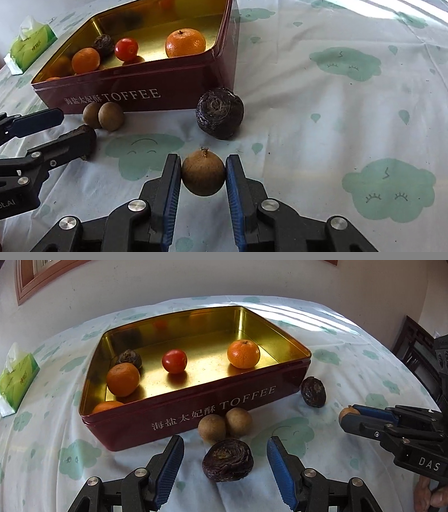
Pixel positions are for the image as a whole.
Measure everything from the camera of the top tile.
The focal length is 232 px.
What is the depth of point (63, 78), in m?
0.198
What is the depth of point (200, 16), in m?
0.316
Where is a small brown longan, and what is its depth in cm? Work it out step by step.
Location: (203, 173)
Edges: (190, 153), (216, 192)
Size in pixels = sqrt((216 - 190)^2 + (192 - 153)^2) = 47 px
Real size: about 2.4 cm
Depth = focal length * real size / size in pixels = 232 * 2.4 / 47 = 11.8 cm
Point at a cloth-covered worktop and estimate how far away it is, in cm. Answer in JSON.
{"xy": [373, 109], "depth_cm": 14.1}
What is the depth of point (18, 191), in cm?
8.9
